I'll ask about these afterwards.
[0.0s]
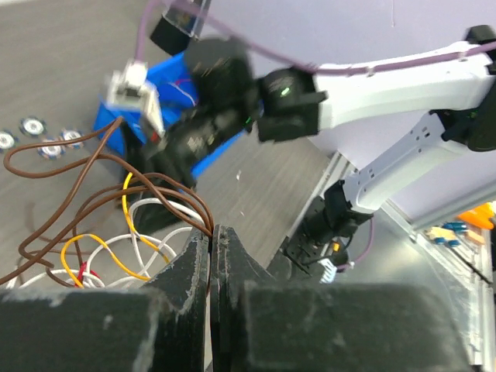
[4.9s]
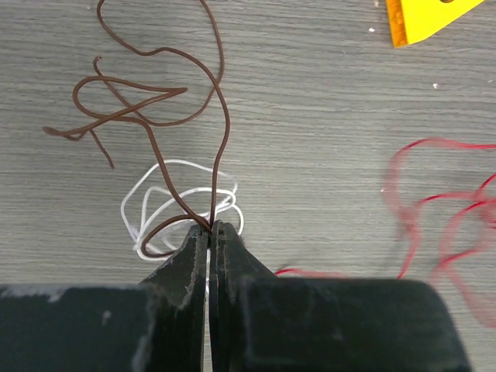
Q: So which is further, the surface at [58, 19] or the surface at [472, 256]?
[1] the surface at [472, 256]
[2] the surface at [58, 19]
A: [1] the surface at [472, 256]
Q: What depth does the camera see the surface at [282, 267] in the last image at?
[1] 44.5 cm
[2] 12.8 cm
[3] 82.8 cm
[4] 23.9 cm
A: [4] 23.9 cm
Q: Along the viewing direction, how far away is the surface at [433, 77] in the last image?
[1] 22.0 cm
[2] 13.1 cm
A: [1] 22.0 cm
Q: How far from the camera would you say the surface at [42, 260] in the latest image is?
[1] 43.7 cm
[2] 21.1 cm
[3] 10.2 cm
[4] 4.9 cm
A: [2] 21.1 cm
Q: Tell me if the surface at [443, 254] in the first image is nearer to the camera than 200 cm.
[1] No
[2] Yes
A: [2] Yes
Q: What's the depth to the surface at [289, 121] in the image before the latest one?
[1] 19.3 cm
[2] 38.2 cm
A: [2] 38.2 cm
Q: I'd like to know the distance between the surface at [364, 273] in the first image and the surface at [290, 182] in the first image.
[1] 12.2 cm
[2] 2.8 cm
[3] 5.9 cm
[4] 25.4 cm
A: [4] 25.4 cm
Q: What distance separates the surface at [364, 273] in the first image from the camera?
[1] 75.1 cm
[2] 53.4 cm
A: [1] 75.1 cm
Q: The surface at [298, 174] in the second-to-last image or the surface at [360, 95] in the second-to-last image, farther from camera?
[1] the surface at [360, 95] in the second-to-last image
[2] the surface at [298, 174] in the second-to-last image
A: [2] the surface at [298, 174] in the second-to-last image
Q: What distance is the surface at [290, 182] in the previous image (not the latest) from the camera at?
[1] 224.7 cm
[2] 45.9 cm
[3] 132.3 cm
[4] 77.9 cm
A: [4] 77.9 cm
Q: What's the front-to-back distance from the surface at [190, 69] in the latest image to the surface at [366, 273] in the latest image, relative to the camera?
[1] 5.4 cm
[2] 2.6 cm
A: [1] 5.4 cm
